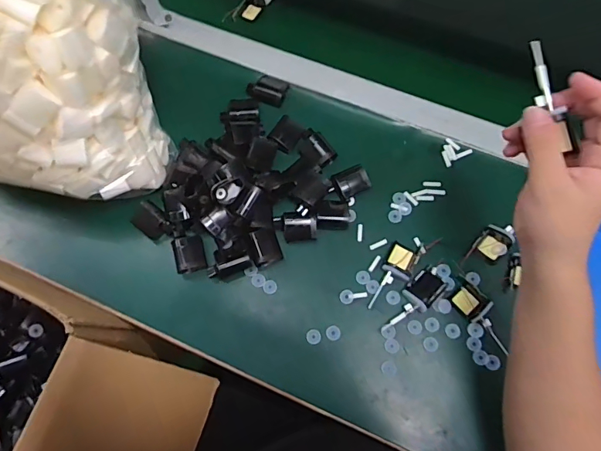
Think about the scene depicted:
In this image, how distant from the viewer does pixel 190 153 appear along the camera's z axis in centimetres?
61.8

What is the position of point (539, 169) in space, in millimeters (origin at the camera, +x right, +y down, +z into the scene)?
(186, -44, 345)

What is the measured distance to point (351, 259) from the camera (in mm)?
571

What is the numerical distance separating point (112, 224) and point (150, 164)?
105 millimetres

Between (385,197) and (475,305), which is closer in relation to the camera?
(475,305)

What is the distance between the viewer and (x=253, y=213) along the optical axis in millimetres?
585

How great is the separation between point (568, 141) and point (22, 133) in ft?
1.674

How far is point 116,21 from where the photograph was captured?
0.444 m

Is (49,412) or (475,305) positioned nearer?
(49,412)

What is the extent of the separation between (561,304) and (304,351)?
0.295m

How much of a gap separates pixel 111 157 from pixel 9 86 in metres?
0.126

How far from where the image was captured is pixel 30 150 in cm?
47.6

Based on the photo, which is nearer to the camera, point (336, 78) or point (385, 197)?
point (385, 197)

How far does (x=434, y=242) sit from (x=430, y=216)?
38 millimetres

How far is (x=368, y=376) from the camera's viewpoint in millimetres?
534

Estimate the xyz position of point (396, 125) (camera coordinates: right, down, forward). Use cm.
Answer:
(13.6, -14.1, 62.5)

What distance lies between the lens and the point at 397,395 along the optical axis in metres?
0.520

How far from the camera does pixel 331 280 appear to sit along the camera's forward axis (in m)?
0.563

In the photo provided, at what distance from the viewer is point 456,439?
0.496m

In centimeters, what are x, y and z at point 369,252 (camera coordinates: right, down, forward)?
(8.9, 3.5, 57.2)

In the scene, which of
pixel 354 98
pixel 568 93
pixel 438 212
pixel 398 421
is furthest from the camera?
pixel 354 98

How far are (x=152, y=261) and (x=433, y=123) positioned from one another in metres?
0.433

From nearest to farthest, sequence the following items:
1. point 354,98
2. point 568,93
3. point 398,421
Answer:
point 568,93, point 398,421, point 354,98
